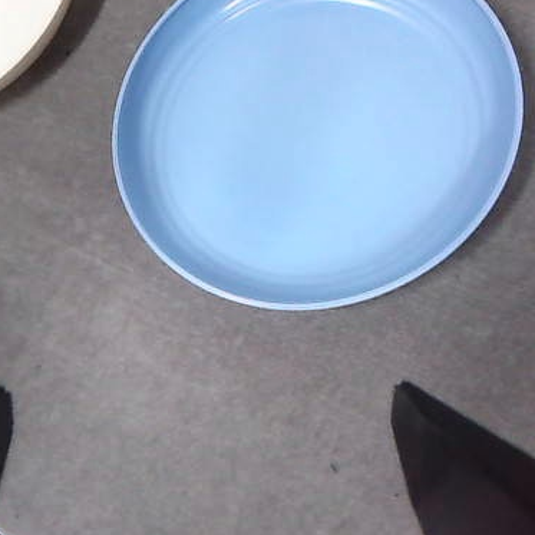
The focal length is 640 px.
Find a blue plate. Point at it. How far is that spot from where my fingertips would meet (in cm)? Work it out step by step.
Where the fingertips would meet: at (207, 405), depth ≈ 12.3 cm
Blue plate: at (320, 112), depth ≈ 33.9 cm
Ahead = object depth − fingertip depth = 33.9 − 12.3 = 21.6 cm
Right of the fingertips ≈ 6.1 cm
Down from the fingertips ≈ -10.2 cm
Straight-line distance = √(ahead² + right² + down²) = √(21.6² + 6.1² + (-10.2)²) = 24.7 cm
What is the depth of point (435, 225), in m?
0.301
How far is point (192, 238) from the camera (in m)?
0.336
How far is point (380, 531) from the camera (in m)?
0.284
